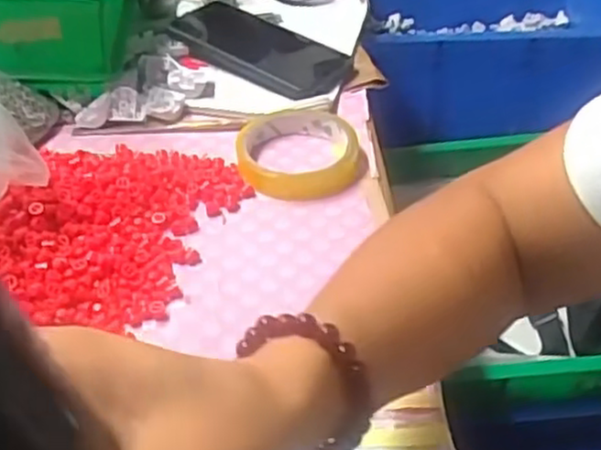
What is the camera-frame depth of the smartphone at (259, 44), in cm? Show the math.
Opposite edges: (177, 17), (336, 86)
True size across the line of sight ≈ 15.4 cm
Apparent size = sqrt((336 - 177)^2 + (86 - 17)^2) = 173 px
Focal length ≈ 710 px
Depth = focal length * true size / apparent size = 710 * 15.4 / 173 = 63.2 cm
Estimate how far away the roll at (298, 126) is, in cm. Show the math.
Opposite edges: (235, 154), (360, 154)
True size across the line of sight ≈ 9.2 cm
Apparent size = 360 - 235 = 125 px
Depth = focal length * true size / apparent size = 710 * 9.2 / 125 = 52.3 cm
